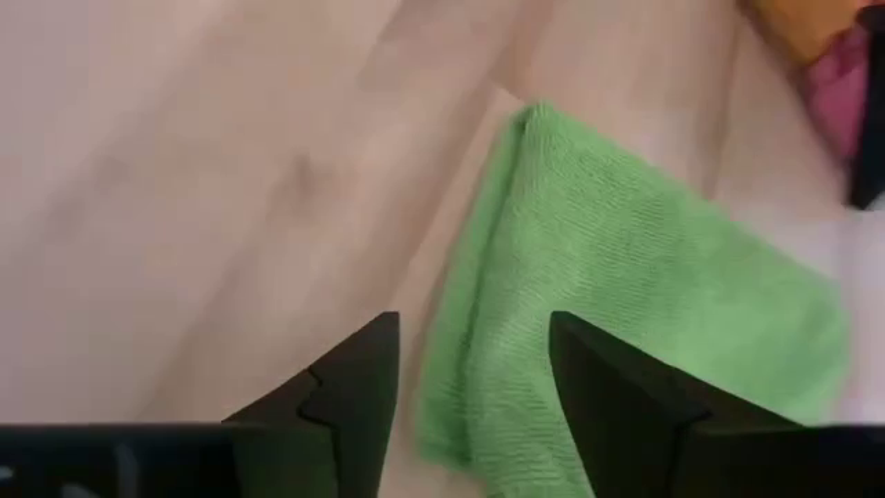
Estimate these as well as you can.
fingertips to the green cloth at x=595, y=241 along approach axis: 0.089m
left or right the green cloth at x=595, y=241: right
